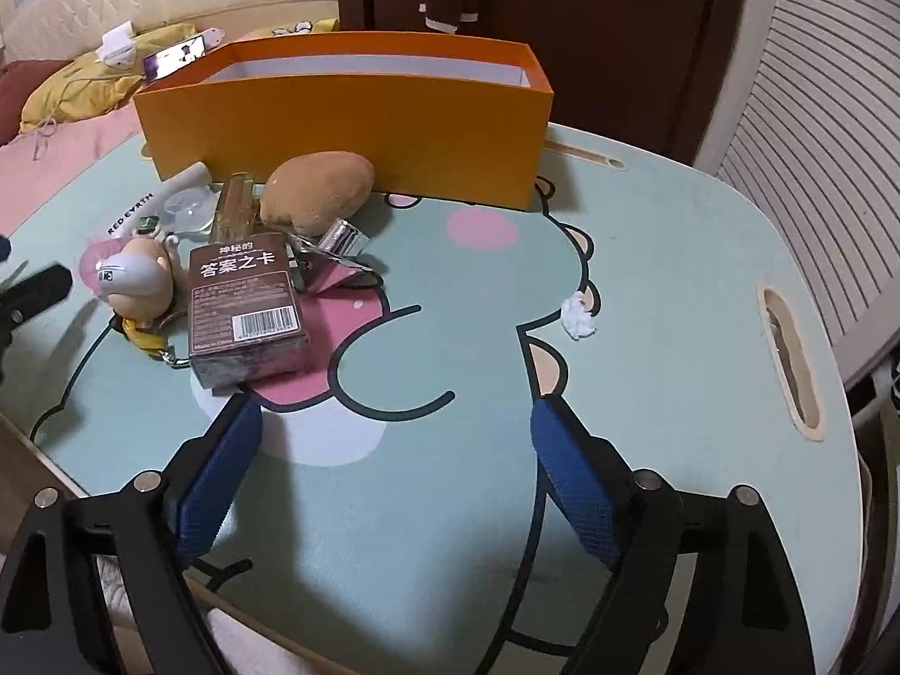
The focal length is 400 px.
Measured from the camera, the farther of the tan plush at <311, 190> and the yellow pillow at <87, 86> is the yellow pillow.
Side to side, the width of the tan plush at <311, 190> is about 48 mm.
